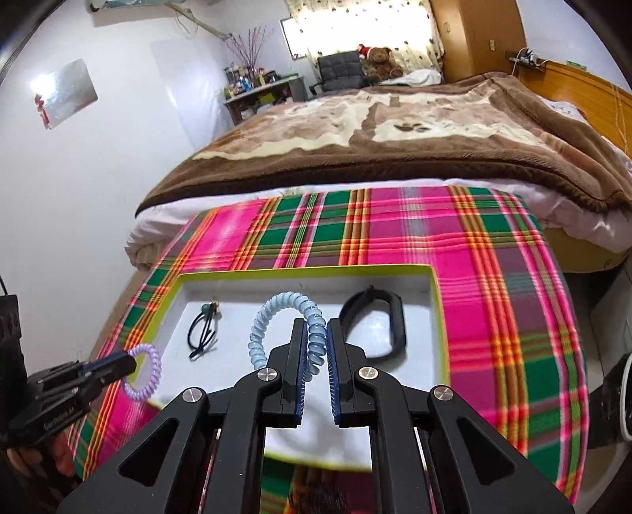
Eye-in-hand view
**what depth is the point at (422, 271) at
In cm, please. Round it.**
19 centimeters

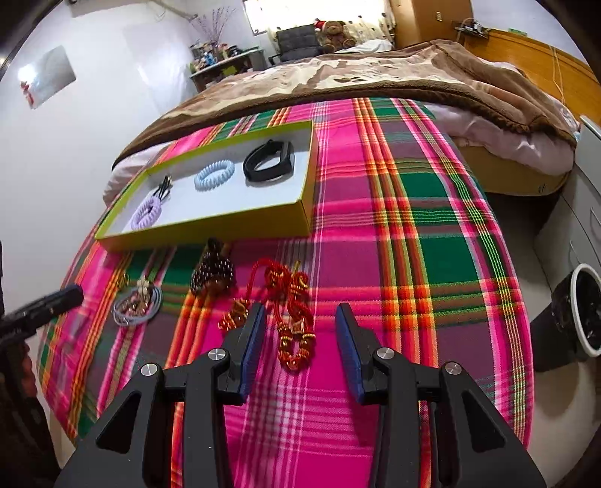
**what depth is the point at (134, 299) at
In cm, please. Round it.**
17 centimeters

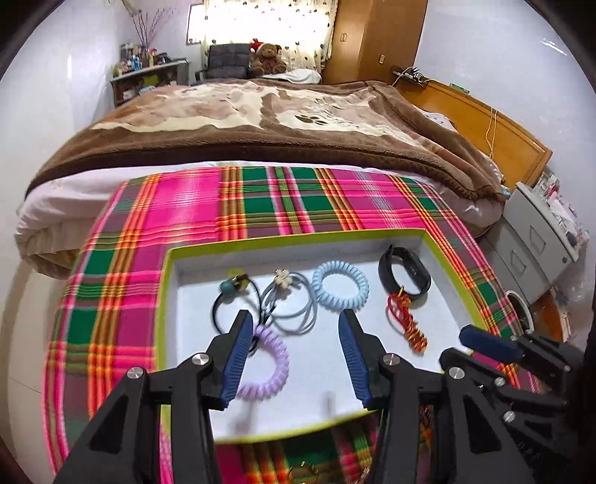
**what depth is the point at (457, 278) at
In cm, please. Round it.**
20 centimeters

